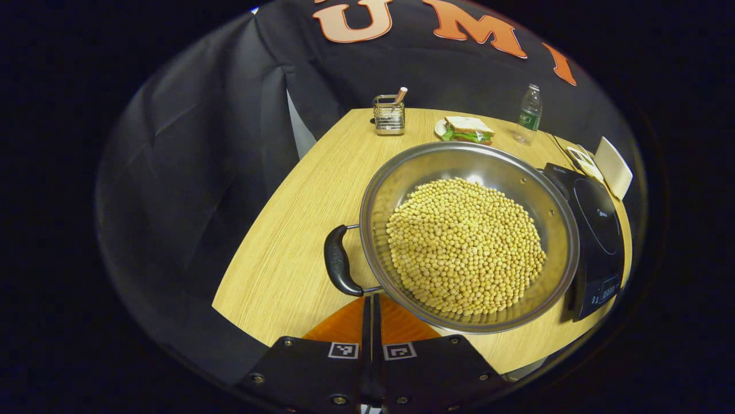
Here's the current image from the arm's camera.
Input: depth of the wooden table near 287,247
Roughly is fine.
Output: around 24cm
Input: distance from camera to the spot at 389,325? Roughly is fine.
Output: around 9cm
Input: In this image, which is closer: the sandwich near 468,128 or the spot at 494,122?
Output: the sandwich near 468,128
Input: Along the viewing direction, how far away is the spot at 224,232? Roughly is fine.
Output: around 51cm
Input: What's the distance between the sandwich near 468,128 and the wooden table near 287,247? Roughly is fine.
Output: around 44cm
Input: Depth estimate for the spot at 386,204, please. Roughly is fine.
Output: around 22cm
